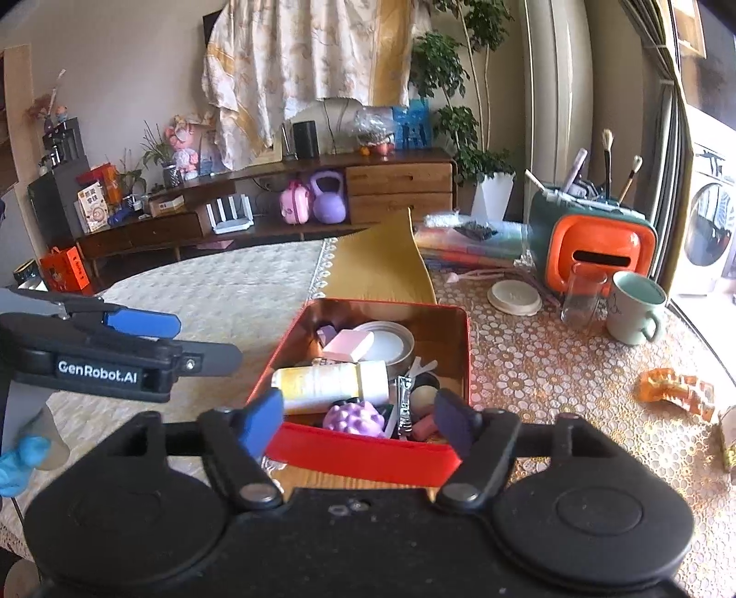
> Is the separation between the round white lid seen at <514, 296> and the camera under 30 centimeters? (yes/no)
no
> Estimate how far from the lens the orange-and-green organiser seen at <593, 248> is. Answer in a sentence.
The depth is 39.4 centimeters.
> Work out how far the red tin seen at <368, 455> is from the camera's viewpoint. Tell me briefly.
24.5 centimeters.
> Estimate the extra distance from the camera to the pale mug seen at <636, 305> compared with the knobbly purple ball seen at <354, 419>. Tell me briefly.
Roughly 5.9 centimeters.
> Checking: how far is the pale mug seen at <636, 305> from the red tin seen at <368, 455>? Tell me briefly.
36.5 centimeters
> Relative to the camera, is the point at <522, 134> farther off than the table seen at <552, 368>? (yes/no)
yes
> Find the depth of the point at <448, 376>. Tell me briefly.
35.7 centimeters or so.
